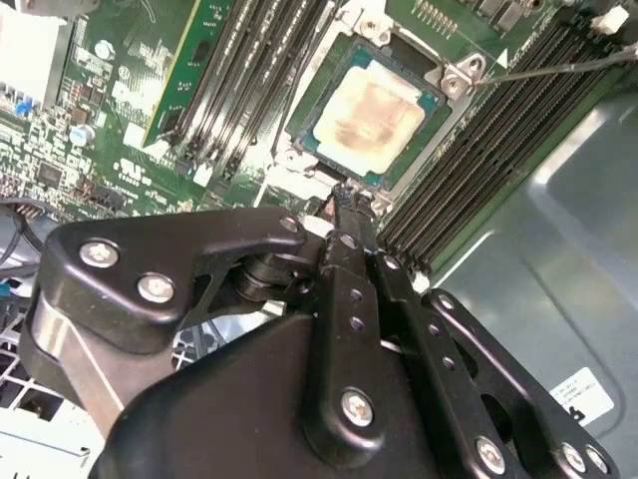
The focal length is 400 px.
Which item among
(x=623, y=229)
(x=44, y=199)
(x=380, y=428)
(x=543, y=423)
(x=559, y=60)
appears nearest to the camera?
(x=380, y=428)

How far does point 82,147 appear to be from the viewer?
204 millimetres

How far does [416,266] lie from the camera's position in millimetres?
229

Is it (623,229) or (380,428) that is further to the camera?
(623,229)

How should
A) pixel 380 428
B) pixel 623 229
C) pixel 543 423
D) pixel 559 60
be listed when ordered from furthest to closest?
pixel 559 60, pixel 623 229, pixel 543 423, pixel 380 428

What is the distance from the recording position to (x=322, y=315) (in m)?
0.083

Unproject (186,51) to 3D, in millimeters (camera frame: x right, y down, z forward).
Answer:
(-51, -73, 153)

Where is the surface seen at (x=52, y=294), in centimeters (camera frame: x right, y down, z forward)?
(-4.4, 1.0, 6.5)

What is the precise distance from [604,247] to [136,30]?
0.720ft

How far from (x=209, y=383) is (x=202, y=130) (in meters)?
0.160

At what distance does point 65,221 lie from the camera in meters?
0.229

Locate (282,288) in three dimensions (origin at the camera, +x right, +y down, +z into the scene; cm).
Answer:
(-1.0, 1.5, 11.3)

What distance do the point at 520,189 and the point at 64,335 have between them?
0.216 metres

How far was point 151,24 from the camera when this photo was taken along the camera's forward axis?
17.3cm

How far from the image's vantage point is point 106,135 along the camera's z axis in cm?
20.1

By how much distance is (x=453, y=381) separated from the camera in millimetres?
79

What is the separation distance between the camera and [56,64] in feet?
0.581

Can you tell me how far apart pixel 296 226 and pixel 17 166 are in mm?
185

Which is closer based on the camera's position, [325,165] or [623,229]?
[623,229]

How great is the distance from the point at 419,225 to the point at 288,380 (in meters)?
0.171

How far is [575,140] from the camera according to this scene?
0.645 feet

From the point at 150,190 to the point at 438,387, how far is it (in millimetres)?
191

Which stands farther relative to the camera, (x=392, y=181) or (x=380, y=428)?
(x=392, y=181)
